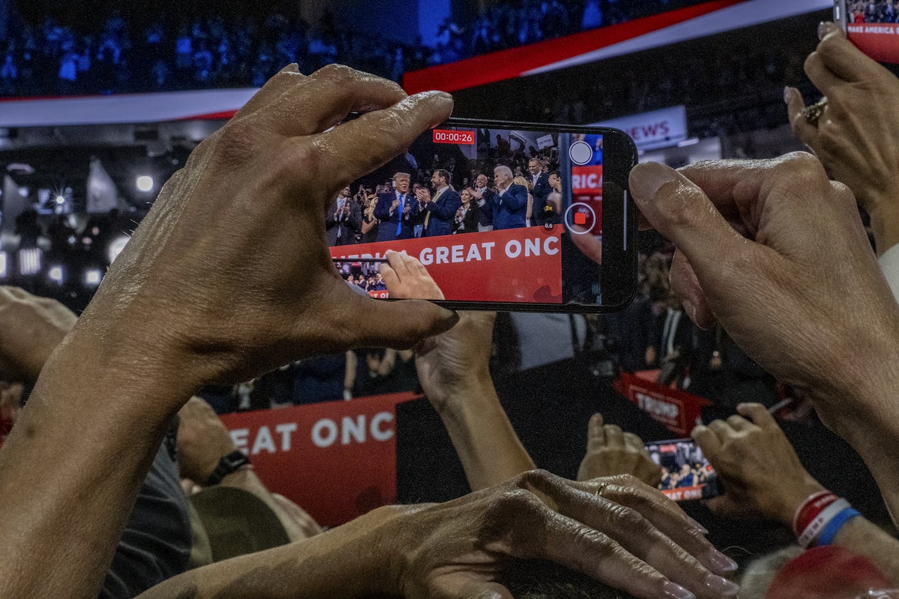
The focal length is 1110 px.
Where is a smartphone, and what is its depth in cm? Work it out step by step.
Location: (501, 216)
Edges: (328, 213), (636, 219)
Apparent size = √((636 - 328)² + (219 - 213)²) = 308 px
Real size ≈ 12.8 cm
Depth = focal length · real size / apparent size = 1110 · 12.8 / 308 = 46.1 cm
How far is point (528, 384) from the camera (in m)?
0.623
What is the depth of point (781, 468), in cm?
58.7
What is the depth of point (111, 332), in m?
0.367
